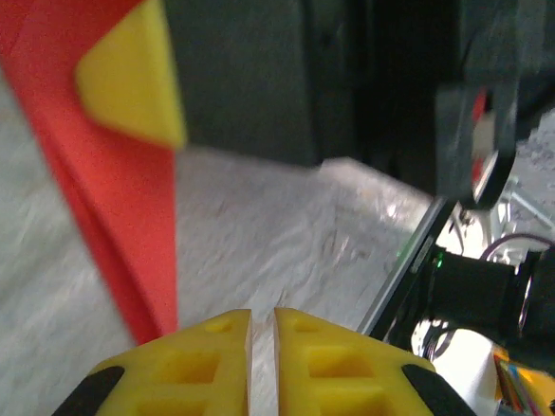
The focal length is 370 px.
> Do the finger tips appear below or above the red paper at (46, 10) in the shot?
Below
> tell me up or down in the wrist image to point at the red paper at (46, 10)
Up
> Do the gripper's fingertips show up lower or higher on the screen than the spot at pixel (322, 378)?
Higher
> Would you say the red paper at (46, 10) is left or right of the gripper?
Left
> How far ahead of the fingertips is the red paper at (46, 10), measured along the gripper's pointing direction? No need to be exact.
~4 centimetres
